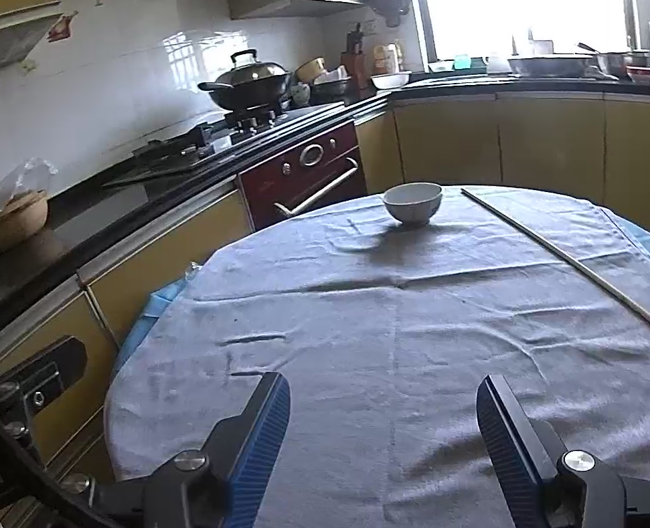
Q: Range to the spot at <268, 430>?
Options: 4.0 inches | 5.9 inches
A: 4.0 inches
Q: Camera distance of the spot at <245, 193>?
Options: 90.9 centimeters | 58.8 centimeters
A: 90.9 centimeters
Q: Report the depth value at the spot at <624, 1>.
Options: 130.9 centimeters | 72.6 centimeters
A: 130.9 centimeters
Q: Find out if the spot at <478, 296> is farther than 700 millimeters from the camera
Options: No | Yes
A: No
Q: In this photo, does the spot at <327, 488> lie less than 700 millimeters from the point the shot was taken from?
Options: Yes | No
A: Yes
